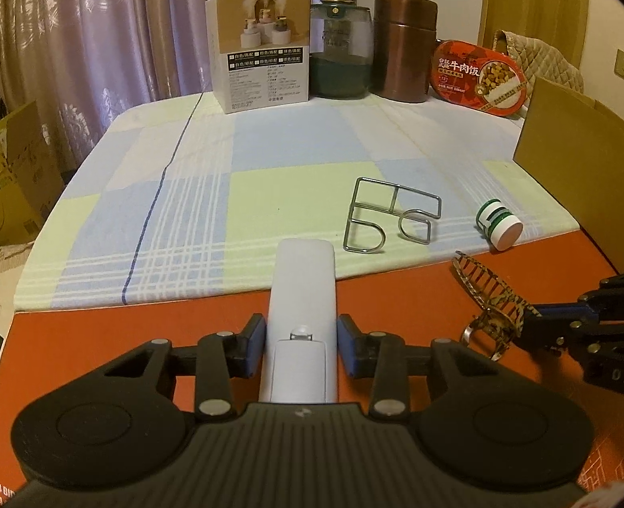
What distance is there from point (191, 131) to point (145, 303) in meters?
0.261

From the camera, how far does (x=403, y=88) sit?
16.99 inches

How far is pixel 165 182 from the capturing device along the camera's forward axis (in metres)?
0.268

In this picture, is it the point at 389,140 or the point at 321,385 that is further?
the point at 389,140

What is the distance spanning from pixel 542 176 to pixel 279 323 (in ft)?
1.197

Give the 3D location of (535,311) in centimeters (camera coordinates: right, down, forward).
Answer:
(13.7, 3.5, 14.4)

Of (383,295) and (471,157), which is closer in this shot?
(383,295)

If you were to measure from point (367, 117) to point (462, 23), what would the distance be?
0.479 meters

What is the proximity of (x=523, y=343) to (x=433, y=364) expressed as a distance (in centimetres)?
11.9

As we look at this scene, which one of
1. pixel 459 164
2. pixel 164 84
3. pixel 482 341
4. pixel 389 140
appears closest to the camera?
pixel 482 341

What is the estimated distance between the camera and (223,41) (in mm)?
306

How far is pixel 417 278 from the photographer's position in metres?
0.198

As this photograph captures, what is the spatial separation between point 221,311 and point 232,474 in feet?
0.468

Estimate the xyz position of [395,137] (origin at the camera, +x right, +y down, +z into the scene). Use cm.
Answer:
(10.5, -14.5, 34.5)

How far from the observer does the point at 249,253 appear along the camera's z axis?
0.209 meters

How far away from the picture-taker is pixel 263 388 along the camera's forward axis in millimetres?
130

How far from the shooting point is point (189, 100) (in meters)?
0.440

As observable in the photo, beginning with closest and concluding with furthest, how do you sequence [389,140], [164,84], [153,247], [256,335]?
[256,335] → [153,247] → [389,140] → [164,84]

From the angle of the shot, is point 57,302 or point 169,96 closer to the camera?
point 57,302

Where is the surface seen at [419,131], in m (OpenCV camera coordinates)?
(0.146, -0.163, 0.361)

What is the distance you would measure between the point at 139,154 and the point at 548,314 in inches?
16.81

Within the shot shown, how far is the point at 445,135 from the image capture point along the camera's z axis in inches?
14.26

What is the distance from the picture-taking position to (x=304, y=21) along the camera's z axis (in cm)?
32.5
